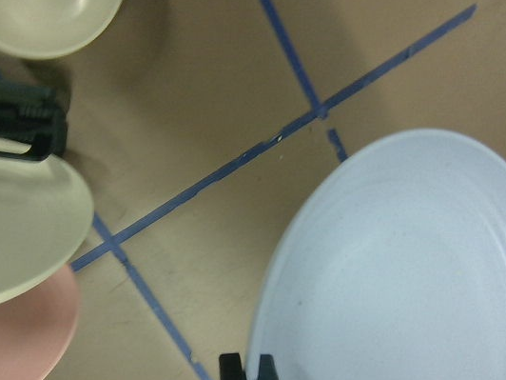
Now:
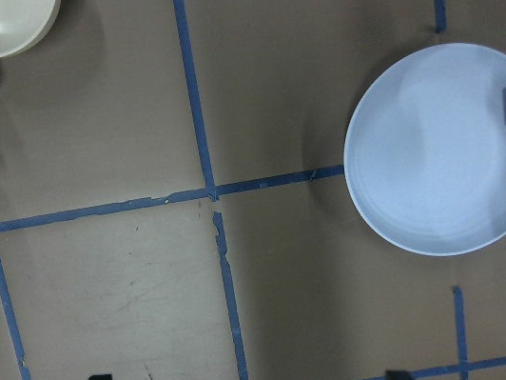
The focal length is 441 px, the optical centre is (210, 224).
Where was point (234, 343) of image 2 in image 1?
hidden
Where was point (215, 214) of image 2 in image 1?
[329, 132]
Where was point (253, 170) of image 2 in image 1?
[351, 74]
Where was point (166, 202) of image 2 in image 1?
[279, 140]
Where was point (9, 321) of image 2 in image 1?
[167, 324]
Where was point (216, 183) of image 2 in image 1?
[320, 100]
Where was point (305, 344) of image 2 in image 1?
hidden
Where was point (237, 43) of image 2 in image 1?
out of view
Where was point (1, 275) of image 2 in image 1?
[142, 283]
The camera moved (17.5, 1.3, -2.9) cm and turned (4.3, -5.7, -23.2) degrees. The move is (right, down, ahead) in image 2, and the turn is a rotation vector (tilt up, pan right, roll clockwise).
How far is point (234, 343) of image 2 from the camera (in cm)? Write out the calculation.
Same point in image 1: hidden, so can't triangulate
Estimated depth ≈ 48.6 cm
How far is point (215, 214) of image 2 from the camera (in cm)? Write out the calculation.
Same point in image 1: (329, 132)
Lens distortion: small
Without the rotation = (329, 132) rotated by (-4.3, 5.7, 23.2) degrees = (396, 227)
Parallax in x = 396 - 215 = 181 px
Pixels from centre = 396 - 210 = 186 px
Depth = (focal length × move right - pixels from centre × move ahead) / parallax = (441 × 17.5 - 186 × (-2.9)) / 181 = (7717.5 - (-539.4)) / 181 = 8256.9 / 181 = 45.6 cm
